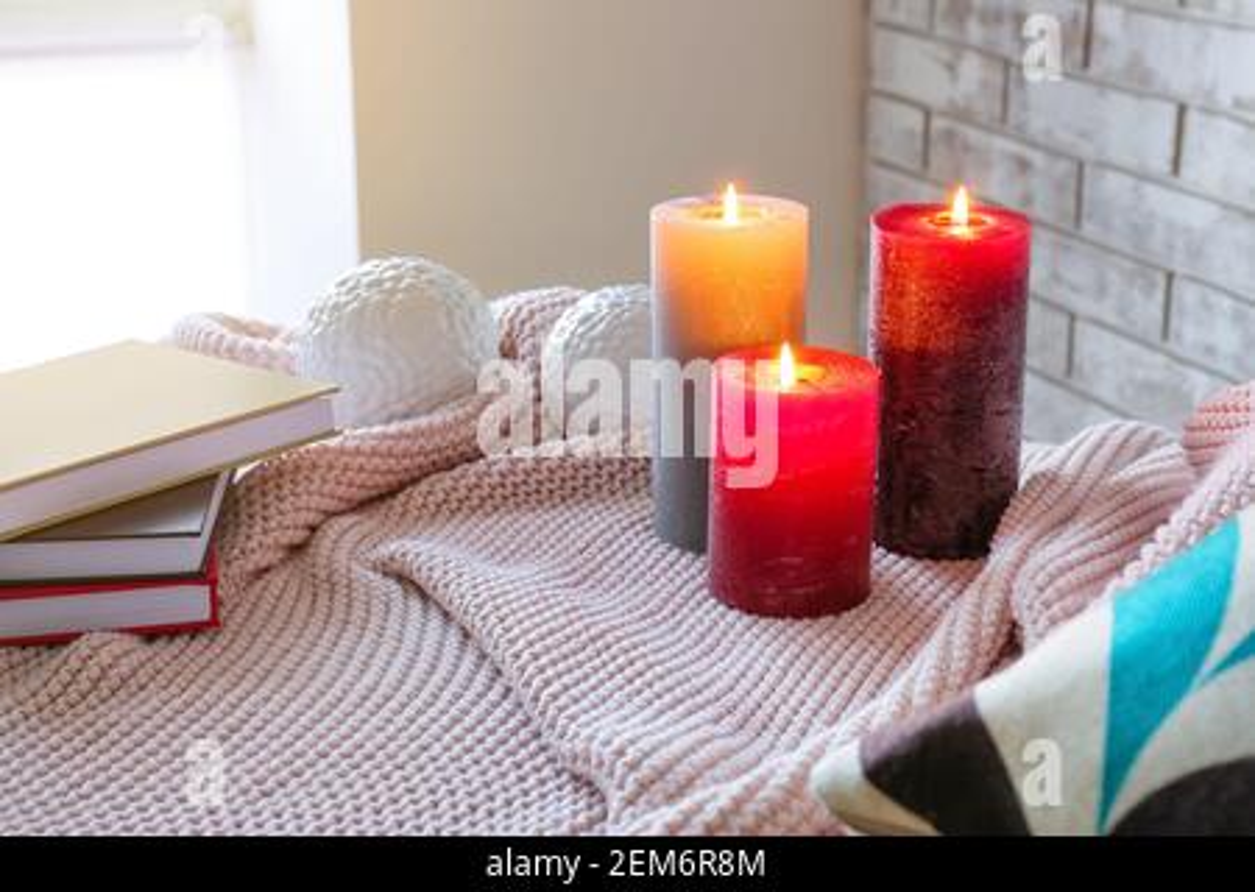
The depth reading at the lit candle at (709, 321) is 1.34 metres.
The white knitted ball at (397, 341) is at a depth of 1.41 metres.
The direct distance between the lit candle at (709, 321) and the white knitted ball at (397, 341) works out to 0.16 metres.
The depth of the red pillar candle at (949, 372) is 1.30 metres.
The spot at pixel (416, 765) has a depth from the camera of 1.17 metres.
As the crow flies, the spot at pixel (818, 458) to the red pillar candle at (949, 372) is 0.08 metres.
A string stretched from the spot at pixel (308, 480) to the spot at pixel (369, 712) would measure 0.19 metres.
